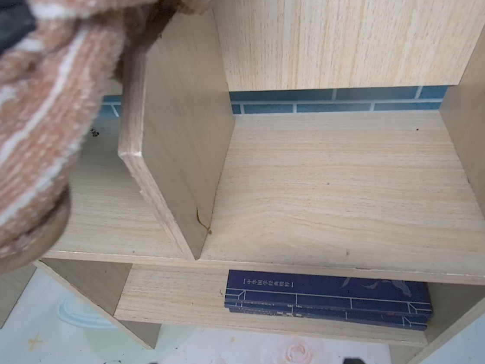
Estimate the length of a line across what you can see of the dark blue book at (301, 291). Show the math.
True size ≈ 18.9 cm
Endpoints: (226, 287), (429, 300)
Apparent size = √((429 − 226)² + (300 − 287)²) = 203 px
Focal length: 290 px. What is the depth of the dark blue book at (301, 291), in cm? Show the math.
Distance from the camera = focal length × true size ÷ apparent size = 290 × 18.9 ÷ 203 = 27.0 cm
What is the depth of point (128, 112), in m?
0.128
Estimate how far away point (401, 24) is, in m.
0.203
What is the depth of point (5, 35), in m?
0.074
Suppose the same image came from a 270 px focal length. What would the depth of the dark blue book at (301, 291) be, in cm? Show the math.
Distance from the camera = focal length × true size ÷ apparent size = 270 × 18.9 ÷ 203 = 25.1 cm
